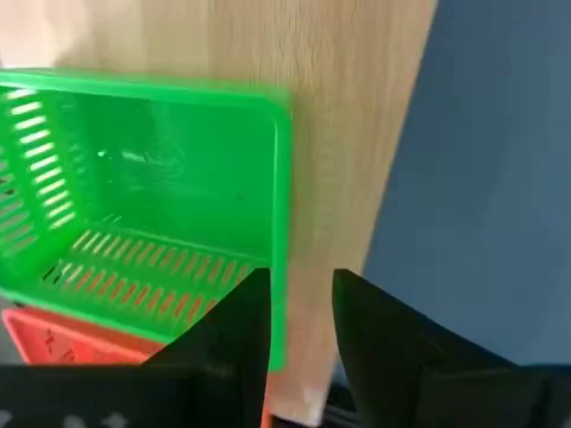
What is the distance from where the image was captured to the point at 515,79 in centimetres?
19.2

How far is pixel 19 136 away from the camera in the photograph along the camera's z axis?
0.667 feet

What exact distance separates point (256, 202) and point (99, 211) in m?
0.115

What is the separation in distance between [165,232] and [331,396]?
7.82 inches

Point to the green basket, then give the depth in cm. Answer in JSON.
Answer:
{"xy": [121, 190], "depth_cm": 24.4}

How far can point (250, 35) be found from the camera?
177mm

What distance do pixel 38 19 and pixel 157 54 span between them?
0.076 m

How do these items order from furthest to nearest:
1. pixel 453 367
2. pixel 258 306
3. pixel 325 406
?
pixel 325 406 → pixel 258 306 → pixel 453 367

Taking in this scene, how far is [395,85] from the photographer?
17.0 cm

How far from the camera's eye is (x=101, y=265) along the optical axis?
0.774 ft

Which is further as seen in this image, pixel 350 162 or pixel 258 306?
pixel 350 162

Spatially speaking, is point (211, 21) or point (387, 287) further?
point (387, 287)

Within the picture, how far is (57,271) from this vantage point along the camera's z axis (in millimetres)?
231

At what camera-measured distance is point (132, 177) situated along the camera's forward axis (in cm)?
23.7

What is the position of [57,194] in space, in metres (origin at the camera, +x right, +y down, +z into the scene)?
(-0.143, -0.012, 0.233)

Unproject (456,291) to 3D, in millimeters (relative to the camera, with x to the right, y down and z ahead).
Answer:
(112, 51, 258)

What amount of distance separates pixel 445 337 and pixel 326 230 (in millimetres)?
149

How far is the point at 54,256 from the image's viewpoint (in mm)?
238
